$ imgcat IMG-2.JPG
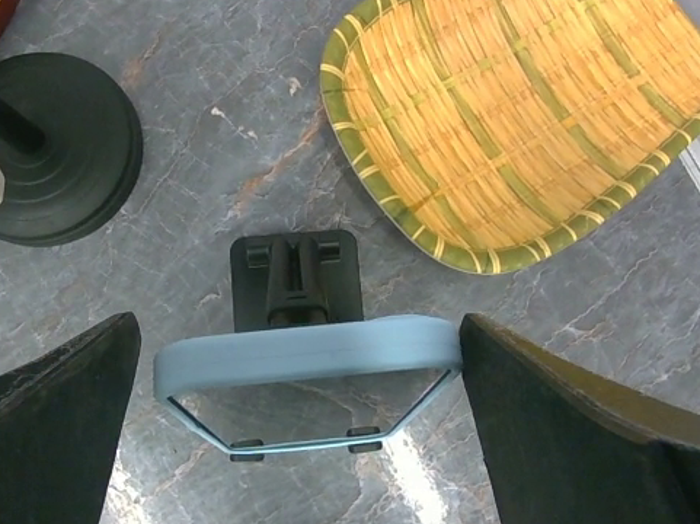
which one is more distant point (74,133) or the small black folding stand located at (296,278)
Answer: point (74,133)
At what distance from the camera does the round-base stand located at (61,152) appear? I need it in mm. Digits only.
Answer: 295
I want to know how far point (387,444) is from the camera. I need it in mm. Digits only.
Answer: 309
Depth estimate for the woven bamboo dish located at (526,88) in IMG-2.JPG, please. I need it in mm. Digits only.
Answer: 332
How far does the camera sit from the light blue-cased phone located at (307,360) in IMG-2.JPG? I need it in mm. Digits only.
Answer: 130
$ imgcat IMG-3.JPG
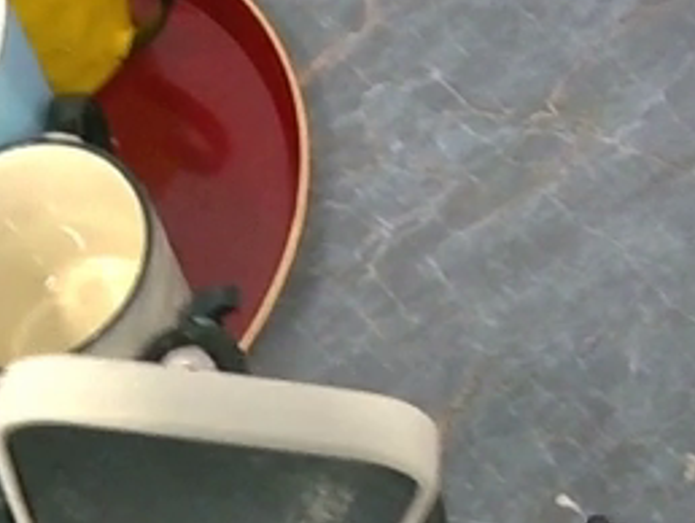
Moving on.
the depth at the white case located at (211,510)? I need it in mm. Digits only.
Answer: 185
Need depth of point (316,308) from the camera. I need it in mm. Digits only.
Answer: 432
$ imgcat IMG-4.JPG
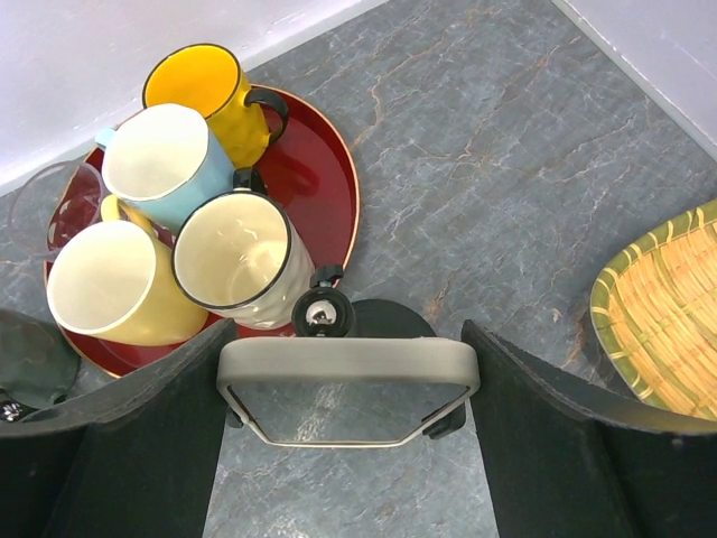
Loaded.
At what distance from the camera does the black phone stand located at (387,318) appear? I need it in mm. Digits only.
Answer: 343
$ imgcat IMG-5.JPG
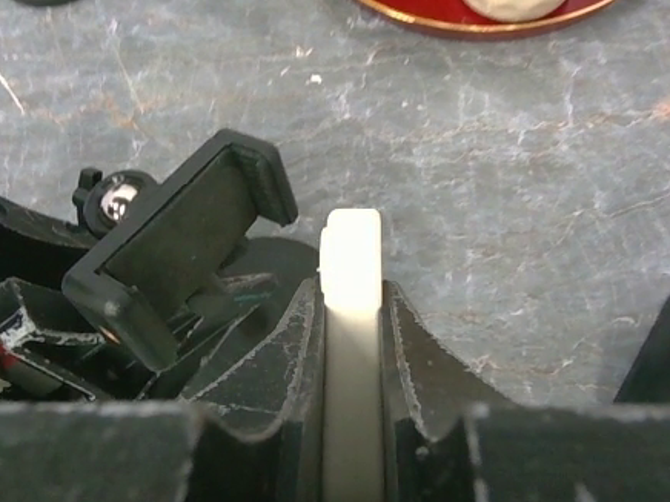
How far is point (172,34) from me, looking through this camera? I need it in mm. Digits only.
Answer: 430
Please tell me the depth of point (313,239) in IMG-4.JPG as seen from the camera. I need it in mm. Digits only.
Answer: 390
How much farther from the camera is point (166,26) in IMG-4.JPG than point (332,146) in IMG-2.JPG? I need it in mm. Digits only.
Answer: 115
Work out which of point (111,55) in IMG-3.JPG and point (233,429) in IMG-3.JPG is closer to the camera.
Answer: point (233,429) in IMG-3.JPG
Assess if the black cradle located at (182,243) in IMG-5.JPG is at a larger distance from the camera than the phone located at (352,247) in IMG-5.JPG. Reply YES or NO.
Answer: YES
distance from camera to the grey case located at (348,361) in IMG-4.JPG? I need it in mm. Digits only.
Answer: 113
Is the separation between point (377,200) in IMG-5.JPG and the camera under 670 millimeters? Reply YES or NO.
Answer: YES
